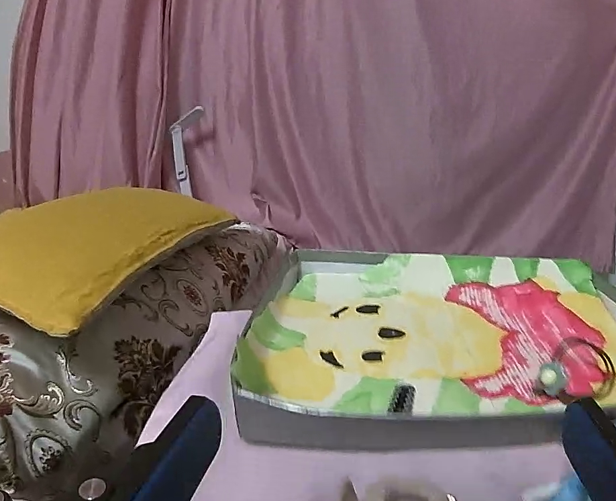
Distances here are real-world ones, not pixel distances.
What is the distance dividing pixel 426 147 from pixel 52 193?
5.005 ft

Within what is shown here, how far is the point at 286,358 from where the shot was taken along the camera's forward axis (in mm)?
290

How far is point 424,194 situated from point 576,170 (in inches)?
21.01

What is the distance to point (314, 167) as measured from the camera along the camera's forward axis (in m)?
1.343

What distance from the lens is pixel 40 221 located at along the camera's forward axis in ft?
1.801

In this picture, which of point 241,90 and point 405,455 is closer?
point 405,455

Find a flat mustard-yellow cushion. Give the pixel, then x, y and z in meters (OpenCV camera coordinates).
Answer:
(64,253), at (-0.328, -0.003, 0.481)

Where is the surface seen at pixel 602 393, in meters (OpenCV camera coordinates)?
(0.212, 0.104, 0.233)

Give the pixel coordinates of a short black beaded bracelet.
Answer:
(402, 397)

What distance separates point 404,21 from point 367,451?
4.056 ft

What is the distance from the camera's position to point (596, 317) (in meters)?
0.340

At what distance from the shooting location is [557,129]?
1.123 m

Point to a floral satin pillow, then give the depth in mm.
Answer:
(64, 360), 449 mm

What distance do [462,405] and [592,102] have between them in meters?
1.327

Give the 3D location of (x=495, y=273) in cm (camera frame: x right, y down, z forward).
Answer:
(19.8, 2.3, 40.6)

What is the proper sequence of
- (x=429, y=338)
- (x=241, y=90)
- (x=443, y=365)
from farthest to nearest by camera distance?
(x=241, y=90) → (x=429, y=338) → (x=443, y=365)

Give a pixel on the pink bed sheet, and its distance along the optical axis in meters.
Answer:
[278,495], 0.183 meters

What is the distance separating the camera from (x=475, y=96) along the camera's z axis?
1138 mm

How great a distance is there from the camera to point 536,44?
1041 millimetres

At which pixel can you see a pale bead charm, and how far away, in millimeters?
[549, 376], 233 millimeters

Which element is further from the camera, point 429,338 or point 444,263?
point 444,263

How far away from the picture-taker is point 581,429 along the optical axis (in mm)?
79
